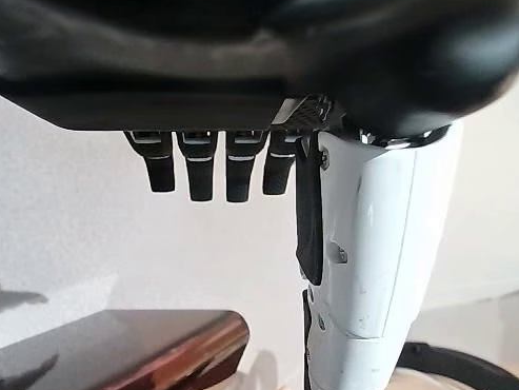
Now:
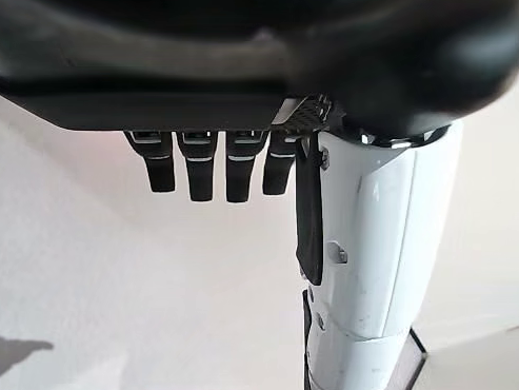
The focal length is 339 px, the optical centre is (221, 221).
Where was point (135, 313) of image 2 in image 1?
[127, 238]
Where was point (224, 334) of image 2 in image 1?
[211, 270]
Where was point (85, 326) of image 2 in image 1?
[78, 242]
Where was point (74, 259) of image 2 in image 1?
[69, 178]
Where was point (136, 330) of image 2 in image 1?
[127, 254]
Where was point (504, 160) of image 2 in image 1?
[511, 133]
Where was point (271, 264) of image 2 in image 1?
[264, 211]
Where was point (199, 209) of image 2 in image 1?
hidden
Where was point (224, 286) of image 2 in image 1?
[216, 225]
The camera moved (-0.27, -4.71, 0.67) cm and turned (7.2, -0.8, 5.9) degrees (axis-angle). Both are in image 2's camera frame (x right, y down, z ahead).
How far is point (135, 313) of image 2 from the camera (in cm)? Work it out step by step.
In image 1: (127, 238)
Lens distortion: small
With the camera's turn undone = (127, 238) rotated by (-7.2, 0.8, -5.9) degrees = (135, 291)
Shift in y = 291 − 313 = -22 px
Pixels from centre = 291 − 221 = 70 px
Depth = (focal length × move down − pixels from centre × move ahead) / shift = (339 × (-4.71) − 70 × 0.67) / (-22) = (-1596.69 − 46.9) / (-22) = -1643.59 / (-22) = 74.7 cm
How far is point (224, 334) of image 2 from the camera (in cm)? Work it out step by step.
In image 1: (211, 270)
Lens distortion: small
With the camera's turn undone = (211, 270) rotated by (-7.2, 0.8, -5.9) degrees = (223, 315)
Shift in y = 315 − 334 = -19 px
Pixels from centre = 315 − 221 = 94 px
Depth = (focal length × move down − pixels from centre × move ahead) / shift = (339 × (-4.71) − 94 × 0.67) / (-19) = (-1596.69 − 62.98) / (-19) = -1659.67 / (-19) = 87.4 cm
